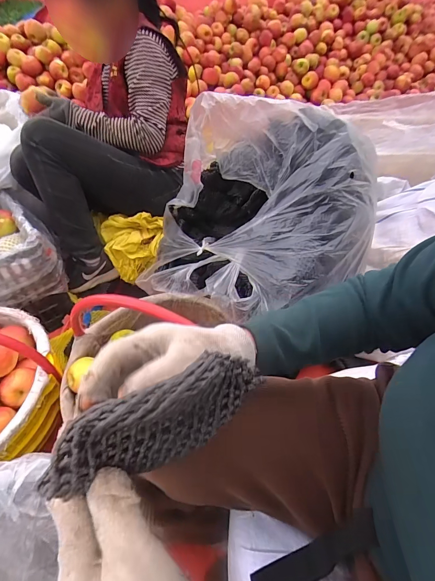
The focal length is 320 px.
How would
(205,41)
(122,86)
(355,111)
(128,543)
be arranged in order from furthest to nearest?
(205,41)
(355,111)
(122,86)
(128,543)

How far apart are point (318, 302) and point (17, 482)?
0.43 meters

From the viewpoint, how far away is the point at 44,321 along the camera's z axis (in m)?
0.96

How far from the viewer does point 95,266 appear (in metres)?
0.99

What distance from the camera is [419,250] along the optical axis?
303mm

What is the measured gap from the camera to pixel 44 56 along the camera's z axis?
1.46 meters

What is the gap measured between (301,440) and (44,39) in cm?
194.8

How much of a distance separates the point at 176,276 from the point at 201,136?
31.9cm

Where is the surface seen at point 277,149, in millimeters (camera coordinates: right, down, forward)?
(118, -274, 624)

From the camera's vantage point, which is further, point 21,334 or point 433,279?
point 21,334

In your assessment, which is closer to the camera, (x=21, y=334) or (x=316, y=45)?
(x=21, y=334)

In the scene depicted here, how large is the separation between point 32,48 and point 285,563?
1967 millimetres

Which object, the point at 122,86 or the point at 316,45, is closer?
the point at 122,86

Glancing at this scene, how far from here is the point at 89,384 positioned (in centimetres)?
21.2

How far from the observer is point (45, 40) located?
1.49m

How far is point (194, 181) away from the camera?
74.5 centimetres

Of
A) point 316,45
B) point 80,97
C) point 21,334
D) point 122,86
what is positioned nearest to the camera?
point 21,334

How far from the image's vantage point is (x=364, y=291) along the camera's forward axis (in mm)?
361

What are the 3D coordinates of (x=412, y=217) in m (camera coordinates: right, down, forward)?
(0.534, -0.200, 0.878)

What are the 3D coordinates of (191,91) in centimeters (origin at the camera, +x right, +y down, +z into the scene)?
(-13.0, -99.8, 161.0)

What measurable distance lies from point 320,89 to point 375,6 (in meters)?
0.86

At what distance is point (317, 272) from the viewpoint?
1.929 feet

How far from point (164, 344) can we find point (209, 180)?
0.66 m
